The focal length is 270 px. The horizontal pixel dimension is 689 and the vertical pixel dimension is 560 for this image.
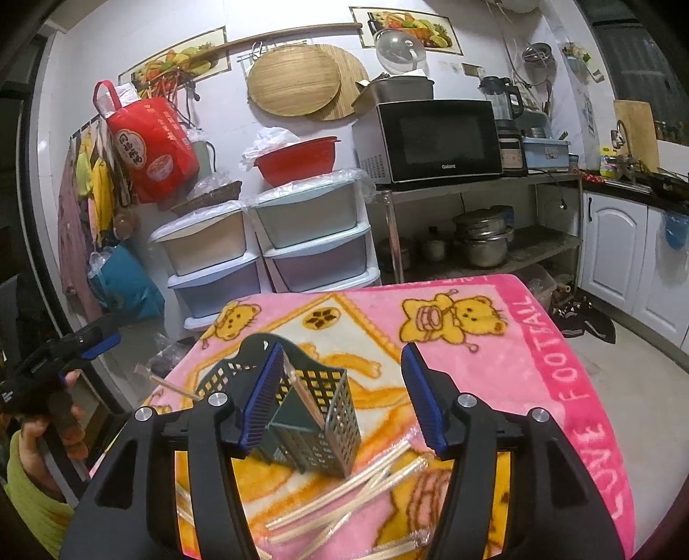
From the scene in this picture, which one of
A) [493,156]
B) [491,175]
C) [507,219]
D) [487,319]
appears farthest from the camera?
[507,219]

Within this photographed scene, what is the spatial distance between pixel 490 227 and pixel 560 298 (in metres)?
0.663

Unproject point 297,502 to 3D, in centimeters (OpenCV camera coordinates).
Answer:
(-5.1, 25.1, 22.3)

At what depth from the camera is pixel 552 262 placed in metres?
1.188

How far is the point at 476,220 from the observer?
89.7 cm

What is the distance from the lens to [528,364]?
0.322 metres

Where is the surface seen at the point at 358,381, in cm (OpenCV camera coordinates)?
(2.7, 15.5, 39.7)

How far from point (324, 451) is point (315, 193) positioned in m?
0.641

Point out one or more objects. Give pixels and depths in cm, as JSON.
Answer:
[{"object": "microwave", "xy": [439, 140], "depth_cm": 69.5}]

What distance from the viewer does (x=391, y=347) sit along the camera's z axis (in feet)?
1.501

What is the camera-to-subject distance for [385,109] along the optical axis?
2.179ft

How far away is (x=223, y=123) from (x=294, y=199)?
1.955ft

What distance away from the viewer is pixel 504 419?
0.067 metres

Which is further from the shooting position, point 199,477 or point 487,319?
point 487,319

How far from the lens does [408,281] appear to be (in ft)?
3.293

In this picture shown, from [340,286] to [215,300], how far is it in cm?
43.2

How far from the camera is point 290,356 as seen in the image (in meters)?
0.274
